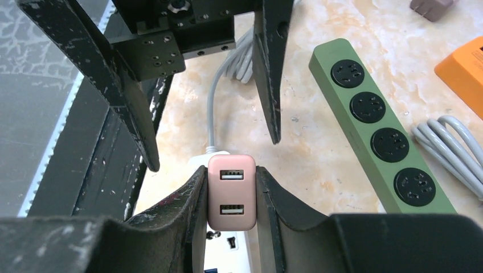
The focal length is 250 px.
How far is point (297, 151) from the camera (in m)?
0.281
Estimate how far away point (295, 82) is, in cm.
30.9
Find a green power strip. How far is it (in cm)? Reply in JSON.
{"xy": [409, 193], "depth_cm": 22.8}
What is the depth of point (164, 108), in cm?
31.4
